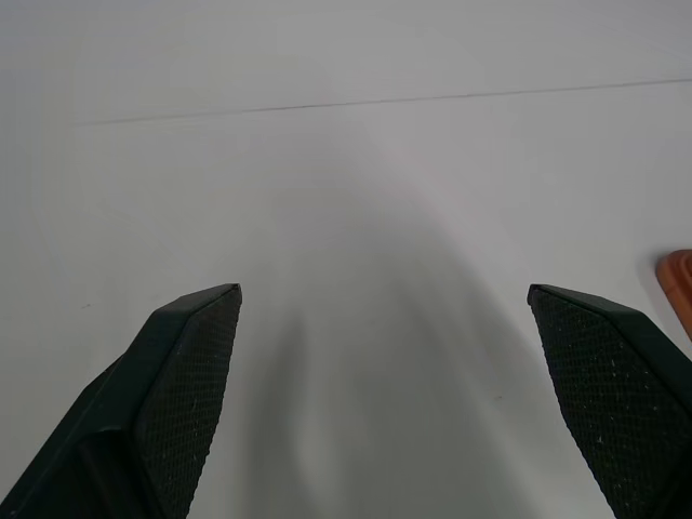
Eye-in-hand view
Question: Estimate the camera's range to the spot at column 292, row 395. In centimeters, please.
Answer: The depth is 14.8 centimeters.

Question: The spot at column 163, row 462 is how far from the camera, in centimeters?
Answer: It's about 6.2 centimeters away.

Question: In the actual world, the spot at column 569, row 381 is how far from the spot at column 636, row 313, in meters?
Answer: 0.019 meters or so.

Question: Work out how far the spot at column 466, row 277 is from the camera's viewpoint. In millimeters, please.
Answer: About 179 millimeters from the camera.

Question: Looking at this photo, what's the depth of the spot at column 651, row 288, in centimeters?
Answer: Maybe 18.1 centimeters.

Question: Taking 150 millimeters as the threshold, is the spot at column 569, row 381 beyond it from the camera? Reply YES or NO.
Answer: NO.

